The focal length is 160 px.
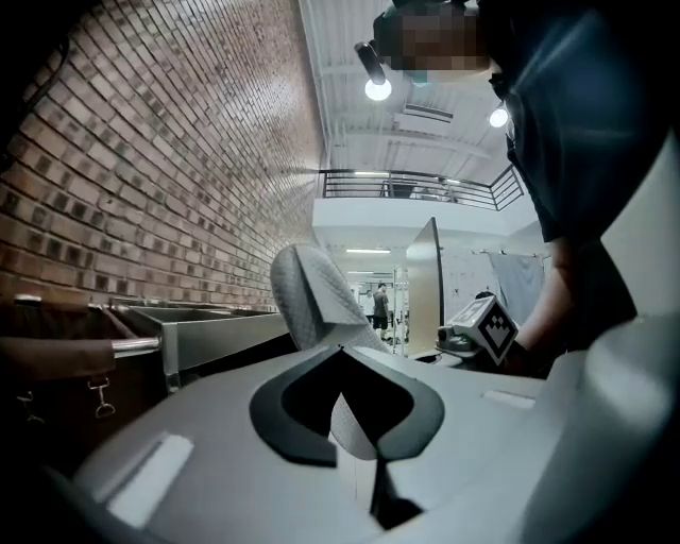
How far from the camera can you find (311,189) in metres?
2.623

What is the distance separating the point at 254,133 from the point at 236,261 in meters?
0.977

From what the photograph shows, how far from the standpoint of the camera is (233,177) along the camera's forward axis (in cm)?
79.5

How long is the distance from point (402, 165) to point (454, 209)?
2509mm

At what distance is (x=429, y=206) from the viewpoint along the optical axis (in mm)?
2812

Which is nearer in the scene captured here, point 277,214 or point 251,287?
point 251,287

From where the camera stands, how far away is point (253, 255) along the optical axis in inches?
43.36

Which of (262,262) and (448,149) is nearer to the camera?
(262,262)

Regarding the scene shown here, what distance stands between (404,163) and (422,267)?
439.4 centimetres

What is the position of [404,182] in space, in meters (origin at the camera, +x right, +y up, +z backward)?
(1.402, 1.978, -3.129)

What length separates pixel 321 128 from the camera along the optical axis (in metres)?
2.963

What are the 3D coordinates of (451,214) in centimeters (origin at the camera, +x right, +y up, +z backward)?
(224.7, 117.8, -278.7)

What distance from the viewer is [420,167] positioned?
4.221 m

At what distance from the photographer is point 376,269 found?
5113 millimetres

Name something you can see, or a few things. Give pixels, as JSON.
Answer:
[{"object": "slipper", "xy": [307, 299]}]

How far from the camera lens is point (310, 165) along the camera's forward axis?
8.006 feet

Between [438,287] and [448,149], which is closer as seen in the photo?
[438,287]

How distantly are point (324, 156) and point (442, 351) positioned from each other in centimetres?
446.3
